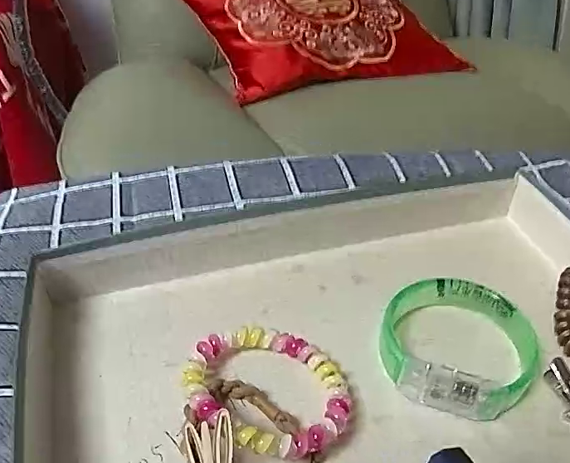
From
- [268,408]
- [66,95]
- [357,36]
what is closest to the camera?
[268,408]

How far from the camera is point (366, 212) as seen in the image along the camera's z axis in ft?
0.91

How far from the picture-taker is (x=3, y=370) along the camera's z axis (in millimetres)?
205

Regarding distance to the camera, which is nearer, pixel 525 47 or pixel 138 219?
pixel 138 219

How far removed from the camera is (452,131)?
2.109 ft

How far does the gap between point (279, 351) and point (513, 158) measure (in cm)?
27.2

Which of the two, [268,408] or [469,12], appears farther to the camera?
[469,12]

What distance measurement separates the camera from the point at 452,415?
7.61 inches

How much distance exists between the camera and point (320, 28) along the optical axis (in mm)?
783

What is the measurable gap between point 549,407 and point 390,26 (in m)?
0.76

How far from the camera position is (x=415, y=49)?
814 mm

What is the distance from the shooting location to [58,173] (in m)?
0.68

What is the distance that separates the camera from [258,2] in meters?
0.81

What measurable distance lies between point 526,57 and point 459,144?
16.91 inches

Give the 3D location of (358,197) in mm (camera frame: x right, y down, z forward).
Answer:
(40, -18, 272)

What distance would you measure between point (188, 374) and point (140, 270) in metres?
0.07

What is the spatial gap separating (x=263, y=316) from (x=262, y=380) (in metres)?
0.04

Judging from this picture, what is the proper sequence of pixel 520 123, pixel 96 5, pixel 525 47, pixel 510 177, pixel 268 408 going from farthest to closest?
pixel 96 5 > pixel 525 47 > pixel 520 123 > pixel 510 177 > pixel 268 408

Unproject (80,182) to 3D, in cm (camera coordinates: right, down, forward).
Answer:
(-14.2, -3.7, 33.9)

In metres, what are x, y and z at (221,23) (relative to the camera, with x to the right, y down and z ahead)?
(-0.097, -0.361, 0.831)

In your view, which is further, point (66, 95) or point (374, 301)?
point (66, 95)

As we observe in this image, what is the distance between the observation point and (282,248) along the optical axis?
0.27m

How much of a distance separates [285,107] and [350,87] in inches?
4.17
